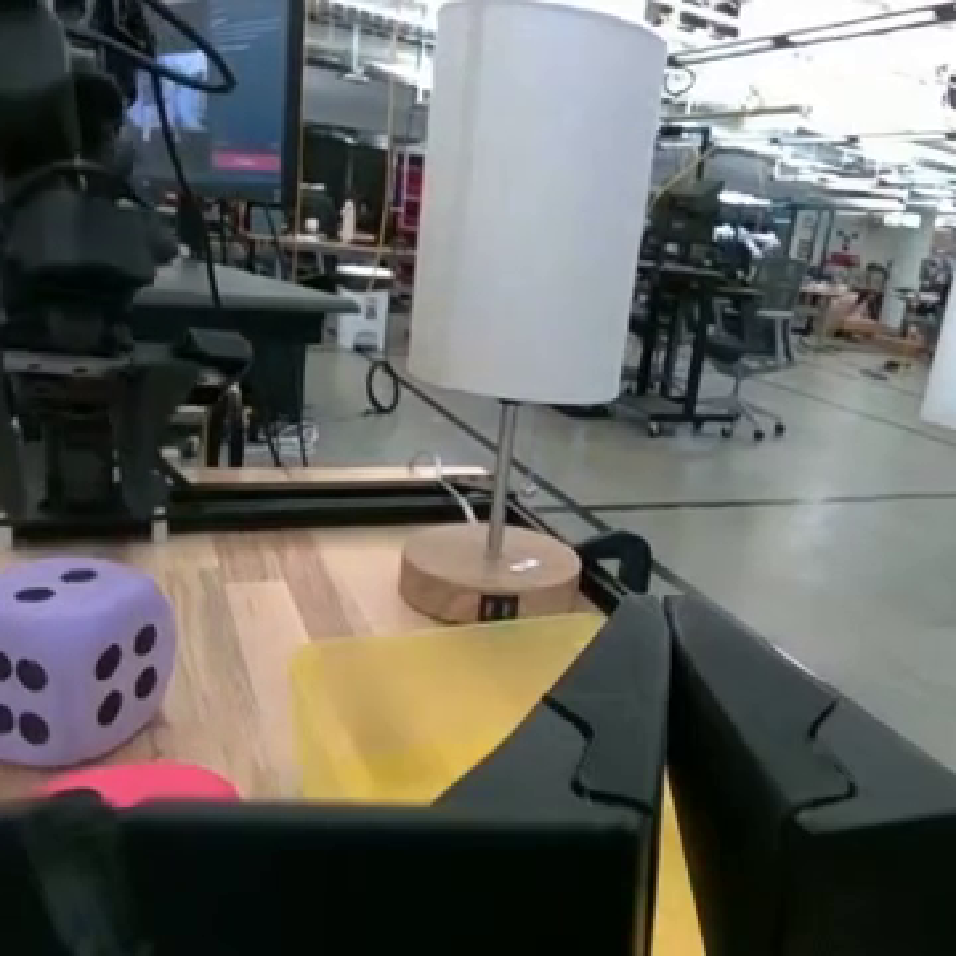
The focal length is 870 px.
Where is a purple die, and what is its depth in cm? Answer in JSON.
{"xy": [57, 638], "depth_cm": 40.0}
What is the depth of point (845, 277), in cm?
618.6
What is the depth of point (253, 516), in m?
0.755
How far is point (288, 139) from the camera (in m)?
0.963
